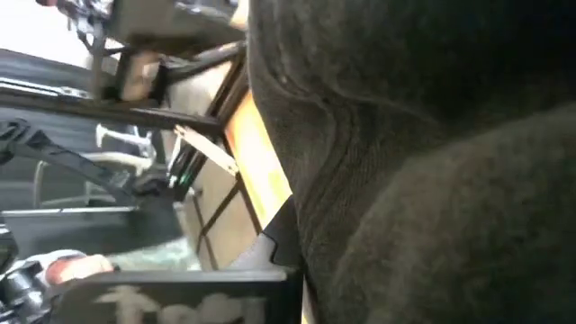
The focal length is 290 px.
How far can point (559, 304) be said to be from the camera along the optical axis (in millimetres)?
36

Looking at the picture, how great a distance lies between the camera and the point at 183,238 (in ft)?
8.00

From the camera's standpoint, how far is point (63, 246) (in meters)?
2.04

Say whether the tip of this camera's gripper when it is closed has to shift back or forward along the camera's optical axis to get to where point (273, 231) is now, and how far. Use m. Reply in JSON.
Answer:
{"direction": "back", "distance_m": 0.035}

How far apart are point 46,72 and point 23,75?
6.24 inches

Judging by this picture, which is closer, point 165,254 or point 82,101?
point 82,101

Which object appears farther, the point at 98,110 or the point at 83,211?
the point at 83,211

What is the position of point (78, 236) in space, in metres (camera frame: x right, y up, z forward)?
(-1.531, -0.539, 2.134)

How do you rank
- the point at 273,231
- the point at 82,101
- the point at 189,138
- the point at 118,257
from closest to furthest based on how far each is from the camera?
1. the point at 273,231
2. the point at 82,101
3. the point at 189,138
4. the point at 118,257

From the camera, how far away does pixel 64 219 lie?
2188 mm

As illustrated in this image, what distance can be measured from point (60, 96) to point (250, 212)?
1.187 feet

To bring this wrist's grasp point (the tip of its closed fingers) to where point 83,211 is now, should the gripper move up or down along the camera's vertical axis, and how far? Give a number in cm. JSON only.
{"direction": "down", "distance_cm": 36.8}

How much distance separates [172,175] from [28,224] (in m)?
2.05

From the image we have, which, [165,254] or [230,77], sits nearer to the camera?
[230,77]

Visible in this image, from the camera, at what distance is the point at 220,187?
2.06 metres

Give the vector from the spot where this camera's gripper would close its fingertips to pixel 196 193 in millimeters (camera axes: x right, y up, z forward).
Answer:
(-741, -225, 2262)

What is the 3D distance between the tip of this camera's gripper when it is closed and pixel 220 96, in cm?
56.7

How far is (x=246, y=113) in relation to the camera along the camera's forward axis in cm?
59.1

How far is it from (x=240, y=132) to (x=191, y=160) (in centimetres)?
19.4

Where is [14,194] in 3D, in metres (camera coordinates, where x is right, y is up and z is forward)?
(-1.917, -0.225, 2.045)

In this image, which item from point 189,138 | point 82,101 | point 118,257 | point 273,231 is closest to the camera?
point 273,231

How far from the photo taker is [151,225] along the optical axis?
2.44 metres

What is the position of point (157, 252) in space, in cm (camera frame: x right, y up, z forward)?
(-100.1, -69.5, 226.4)

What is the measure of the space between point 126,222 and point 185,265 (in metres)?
0.63

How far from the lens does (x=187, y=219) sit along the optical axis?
8.145 ft

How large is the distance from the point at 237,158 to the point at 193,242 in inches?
77.49

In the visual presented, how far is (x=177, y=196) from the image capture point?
77.9 cm
